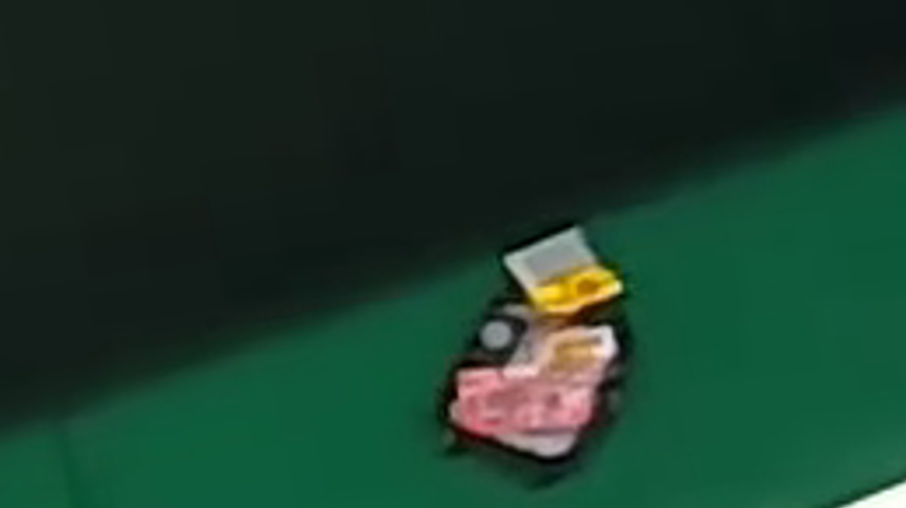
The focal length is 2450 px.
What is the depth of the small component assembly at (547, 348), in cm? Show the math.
Endpoints: (583, 232), (480, 454)
True size ~ 5.7 cm
Apparent size = sqrt((583 - 480)**2 + (454 - 232)**2) = 245 px
Depth = focal length * true size / apparent size = 2450 * 5.7 / 245 = 57.0 cm
